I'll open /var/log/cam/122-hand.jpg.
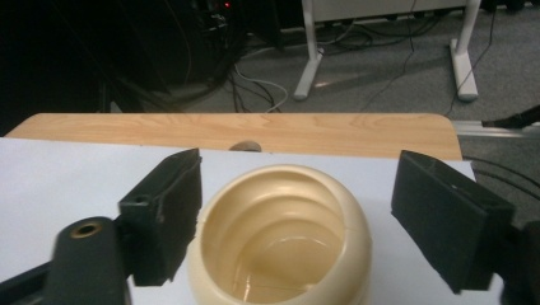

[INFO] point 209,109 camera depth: 62.7 inches
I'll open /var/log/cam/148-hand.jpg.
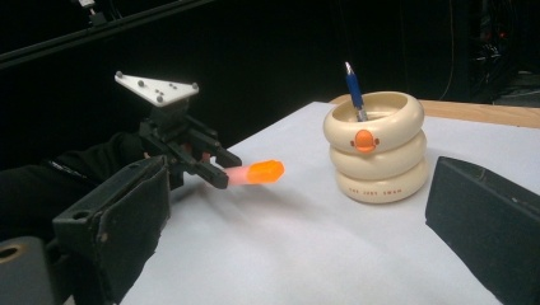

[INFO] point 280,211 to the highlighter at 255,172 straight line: 3.0 inches
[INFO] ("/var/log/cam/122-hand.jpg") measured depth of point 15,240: 12.7 inches
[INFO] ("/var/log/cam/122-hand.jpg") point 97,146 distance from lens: 16.8 inches
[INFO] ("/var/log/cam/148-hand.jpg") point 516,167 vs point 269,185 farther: point 269,185
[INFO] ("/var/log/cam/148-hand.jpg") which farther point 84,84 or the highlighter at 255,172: point 84,84
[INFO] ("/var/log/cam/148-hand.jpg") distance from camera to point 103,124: 40.1 inches
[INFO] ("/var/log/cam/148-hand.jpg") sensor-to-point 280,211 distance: 13.7 inches
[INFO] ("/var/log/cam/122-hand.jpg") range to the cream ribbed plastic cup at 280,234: 8.8 inches
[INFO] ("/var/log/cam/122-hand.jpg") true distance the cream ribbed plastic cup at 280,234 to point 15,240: 12.8 inches
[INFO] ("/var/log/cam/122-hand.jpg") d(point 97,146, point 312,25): 53.6 inches
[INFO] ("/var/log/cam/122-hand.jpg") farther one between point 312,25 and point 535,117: point 312,25
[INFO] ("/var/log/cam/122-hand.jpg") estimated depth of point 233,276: 7.8 inches
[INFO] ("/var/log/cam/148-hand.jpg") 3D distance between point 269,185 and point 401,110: 8.3 inches
